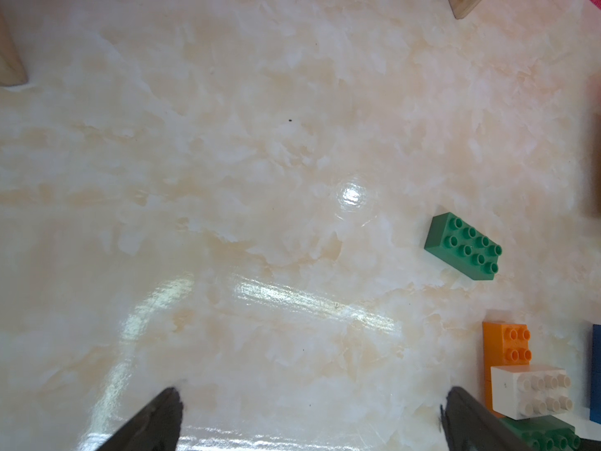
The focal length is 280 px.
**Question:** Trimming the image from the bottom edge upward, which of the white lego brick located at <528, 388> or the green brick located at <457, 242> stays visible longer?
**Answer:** the green brick

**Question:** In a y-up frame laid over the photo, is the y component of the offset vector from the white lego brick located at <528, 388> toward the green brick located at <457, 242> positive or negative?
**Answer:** positive

